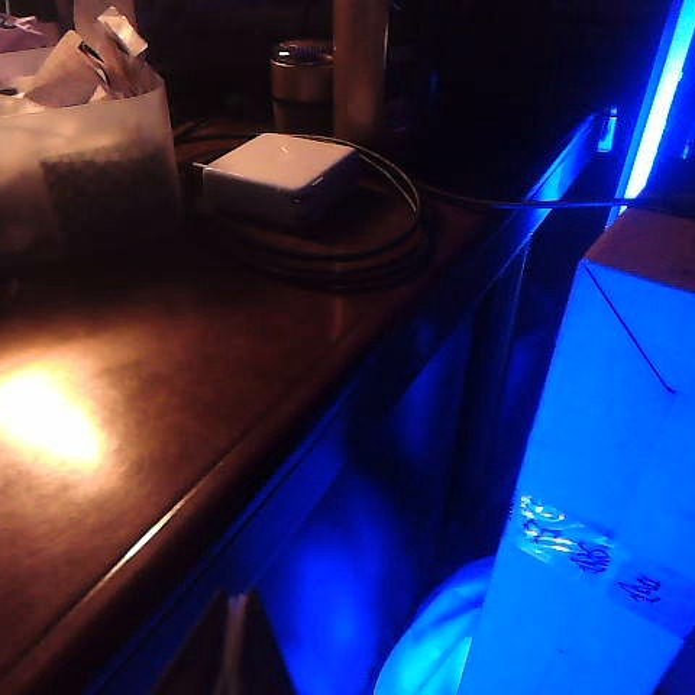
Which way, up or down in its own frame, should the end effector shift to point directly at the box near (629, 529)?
down

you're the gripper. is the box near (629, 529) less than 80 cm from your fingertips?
yes

